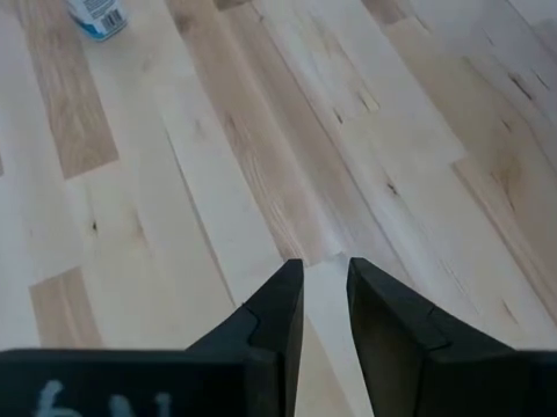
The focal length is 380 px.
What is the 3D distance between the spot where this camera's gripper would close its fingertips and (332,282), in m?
0.168

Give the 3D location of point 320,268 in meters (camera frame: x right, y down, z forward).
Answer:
(0.031, 0.044, 0.275)

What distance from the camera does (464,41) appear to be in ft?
1.128

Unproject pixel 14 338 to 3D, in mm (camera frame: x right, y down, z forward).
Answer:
(-184, 91, 267)

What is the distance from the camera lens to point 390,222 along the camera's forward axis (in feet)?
0.935

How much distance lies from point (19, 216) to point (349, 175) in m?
0.261

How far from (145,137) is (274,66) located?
0.424ft

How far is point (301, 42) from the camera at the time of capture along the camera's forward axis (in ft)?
1.152

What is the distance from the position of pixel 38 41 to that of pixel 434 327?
0.432 m

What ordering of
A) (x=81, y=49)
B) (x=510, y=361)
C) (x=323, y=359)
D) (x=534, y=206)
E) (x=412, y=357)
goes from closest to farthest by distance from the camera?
(x=510, y=361) < (x=412, y=357) < (x=323, y=359) < (x=534, y=206) < (x=81, y=49)

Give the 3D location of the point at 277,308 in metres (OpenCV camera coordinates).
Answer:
(0.000, 0.019, 0.073)

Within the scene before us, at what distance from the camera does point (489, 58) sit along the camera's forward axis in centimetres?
33.5

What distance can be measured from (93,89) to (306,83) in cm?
19.0

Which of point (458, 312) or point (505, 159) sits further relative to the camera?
point (505, 159)

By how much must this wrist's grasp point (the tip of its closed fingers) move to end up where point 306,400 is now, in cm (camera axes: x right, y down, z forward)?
(0.4, 10.6, 13.6)

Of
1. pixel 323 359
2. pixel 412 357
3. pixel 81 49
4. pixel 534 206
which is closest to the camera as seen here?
pixel 412 357

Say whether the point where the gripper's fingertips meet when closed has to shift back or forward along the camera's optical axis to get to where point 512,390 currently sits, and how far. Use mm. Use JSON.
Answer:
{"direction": "back", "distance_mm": 71}

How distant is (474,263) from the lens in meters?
0.271

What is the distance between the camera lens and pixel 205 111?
32.8 cm

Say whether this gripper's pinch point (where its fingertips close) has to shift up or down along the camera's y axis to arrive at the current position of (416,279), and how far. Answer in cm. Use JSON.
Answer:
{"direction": "down", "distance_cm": 3.2}

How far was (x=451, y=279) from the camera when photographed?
267 mm

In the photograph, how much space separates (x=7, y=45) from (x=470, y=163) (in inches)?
17.01

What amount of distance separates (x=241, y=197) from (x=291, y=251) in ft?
0.193

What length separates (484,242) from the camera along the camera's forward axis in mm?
276

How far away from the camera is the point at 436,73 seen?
33.2 cm

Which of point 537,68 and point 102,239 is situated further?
point 537,68

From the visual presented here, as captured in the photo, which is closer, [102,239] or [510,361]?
[510,361]
